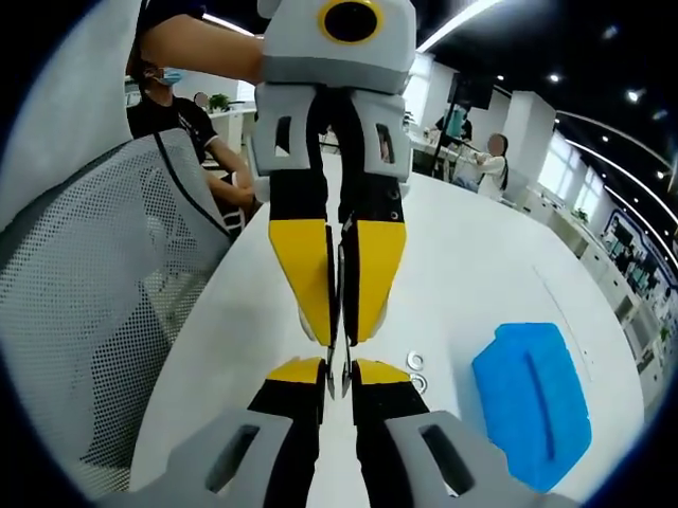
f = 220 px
How far is the point at x=173, y=304 from me, looking through this camera?
[A] 178 millimetres
[B] 381 millimetres
-> A
is the point at x=359, y=312 further away than 34 millimetres from cam
[A] Yes
[B] No
-> A
How much distance separates the camera from the point at x=218, y=132?
[A] 1345 millimetres
[B] 2460 millimetres
-> B
Need depth of the point at x=471, y=200 from the camera.
[A] 622 millimetres
[B] 123 millimetres
[C] 212 millimetres
[D] 363 millimetres
-> A
Along the viewing direction, how far away is the point at x=504, y=105?
[A] 1508 millimetres
[B] 2766 millimetres
[C] 5074 millimetres
-> B
For the log: distance between the point at x=218, y=132 and the point at x=471, y=200?
[A] 3257 millimetres
[B] 2074 millimetres
[C] 5116 millimetres
[D] 8034 millimetres
-> A
Please verify whether the lens is less than 47 millimetres from the point at x=388, y=191.
[A] No
[B] Yes
-> A
